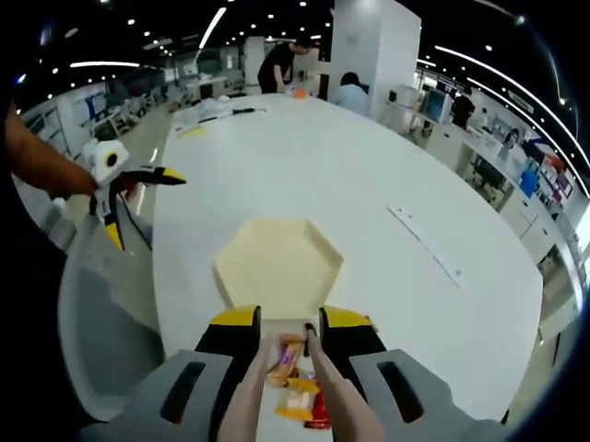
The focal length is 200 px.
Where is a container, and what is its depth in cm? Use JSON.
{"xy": [277, 267], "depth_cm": 34.5}
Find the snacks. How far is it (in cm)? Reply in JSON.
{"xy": [293, 382], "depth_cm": 20.1}
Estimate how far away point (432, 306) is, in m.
0.287
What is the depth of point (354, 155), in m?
0.677
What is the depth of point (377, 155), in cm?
69.6
